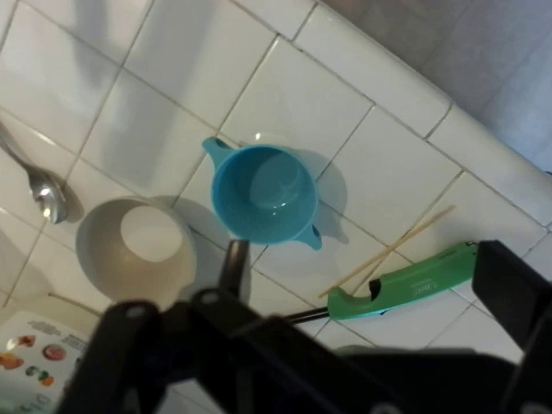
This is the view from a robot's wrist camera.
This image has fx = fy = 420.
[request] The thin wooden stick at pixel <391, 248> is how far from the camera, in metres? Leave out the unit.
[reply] 0.453
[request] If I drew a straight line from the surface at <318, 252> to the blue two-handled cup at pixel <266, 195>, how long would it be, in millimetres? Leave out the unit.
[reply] 87
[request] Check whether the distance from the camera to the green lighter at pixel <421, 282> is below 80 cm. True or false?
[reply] True
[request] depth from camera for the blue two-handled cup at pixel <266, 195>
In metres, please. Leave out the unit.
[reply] 0.443
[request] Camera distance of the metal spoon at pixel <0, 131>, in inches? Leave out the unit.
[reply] 17.9
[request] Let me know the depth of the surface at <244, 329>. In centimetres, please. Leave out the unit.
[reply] 9.5
